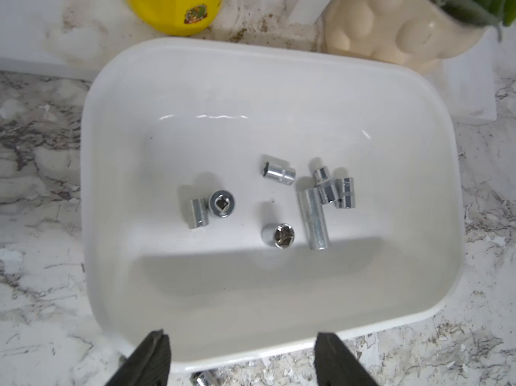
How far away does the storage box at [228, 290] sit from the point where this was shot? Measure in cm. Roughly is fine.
20 centimeters

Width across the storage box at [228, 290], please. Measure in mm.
165 millimeters

